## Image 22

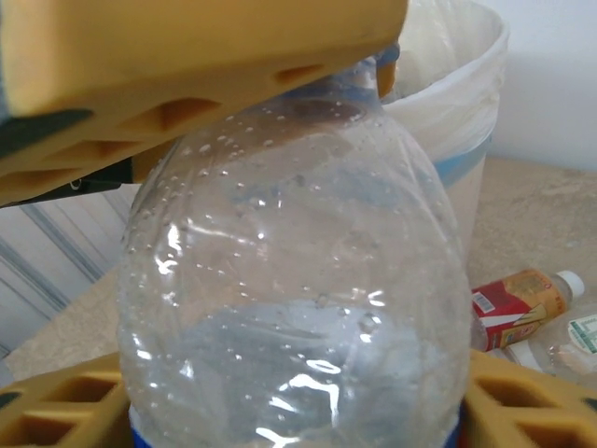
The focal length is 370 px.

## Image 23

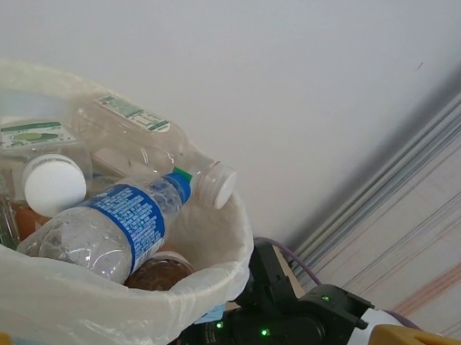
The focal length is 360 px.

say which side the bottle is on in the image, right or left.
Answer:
left
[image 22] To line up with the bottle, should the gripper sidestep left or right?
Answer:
right
